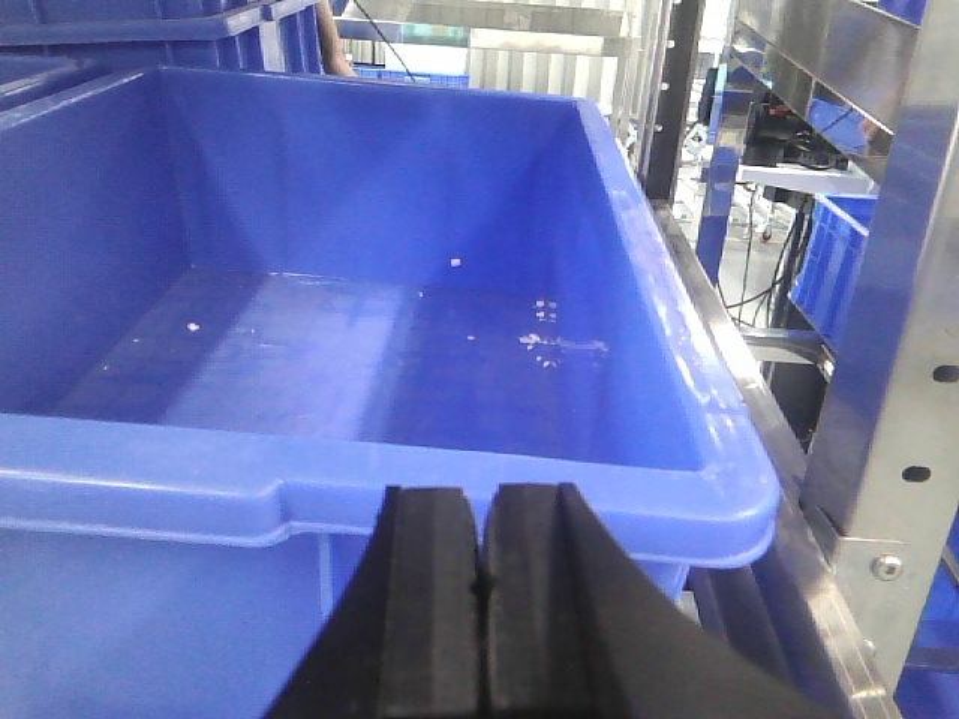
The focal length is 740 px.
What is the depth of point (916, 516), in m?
0.347
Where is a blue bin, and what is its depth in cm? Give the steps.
Position in the image: (824, 288)
Edge pixels: (813, 326), (847, 196)
Size in the image = √((847 - 813)² + (326 - 196)²) = 134 px
Real size ≈ 18.5 cm
Distance from the camera = focal length × real size / size in the image = 740 × 18.5 / 134 = 102.2 cm
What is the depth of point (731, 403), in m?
0.205
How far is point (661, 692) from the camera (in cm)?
7.1
